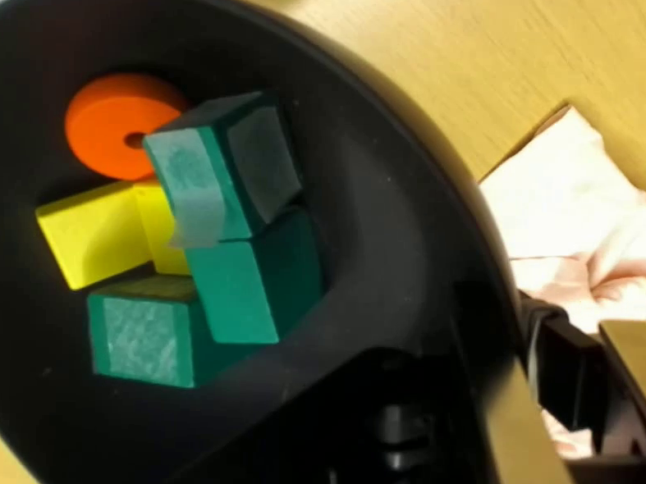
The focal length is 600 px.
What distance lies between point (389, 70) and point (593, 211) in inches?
7.09

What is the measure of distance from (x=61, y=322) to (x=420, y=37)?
0.230 meters

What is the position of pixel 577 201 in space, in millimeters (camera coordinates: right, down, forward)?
(173, -28, 394)

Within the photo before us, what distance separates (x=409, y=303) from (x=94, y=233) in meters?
0.093

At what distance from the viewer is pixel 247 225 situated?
0.151m

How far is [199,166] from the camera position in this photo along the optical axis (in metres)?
0.149

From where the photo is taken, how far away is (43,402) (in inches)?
7.50

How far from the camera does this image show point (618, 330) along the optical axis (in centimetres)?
11.9

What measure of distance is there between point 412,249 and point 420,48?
7.79 inches

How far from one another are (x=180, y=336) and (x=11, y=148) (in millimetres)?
67

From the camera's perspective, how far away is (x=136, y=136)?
0.575 feet

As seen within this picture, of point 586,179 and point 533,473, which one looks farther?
point 586,179

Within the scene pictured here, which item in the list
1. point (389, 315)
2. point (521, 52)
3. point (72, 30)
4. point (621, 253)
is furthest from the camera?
point (621, 253)

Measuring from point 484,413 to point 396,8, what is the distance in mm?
266

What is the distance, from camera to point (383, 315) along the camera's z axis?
17.7 cm

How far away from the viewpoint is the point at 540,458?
82 millimetres

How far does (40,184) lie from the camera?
181mm

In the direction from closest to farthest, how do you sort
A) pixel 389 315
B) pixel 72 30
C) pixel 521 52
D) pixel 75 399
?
pixel 72 30
pixel 389 315
pixel 75 399
pixel 521 52

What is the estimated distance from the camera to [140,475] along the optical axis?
7.66 inches

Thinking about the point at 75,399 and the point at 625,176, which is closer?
the point at 75,399

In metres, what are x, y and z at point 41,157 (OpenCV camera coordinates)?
(-0.077, -0.024, 0.176)

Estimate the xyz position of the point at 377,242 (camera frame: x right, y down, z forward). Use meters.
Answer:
(0.016, 0.000, 0.171)

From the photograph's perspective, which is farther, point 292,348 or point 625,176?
point 625,176
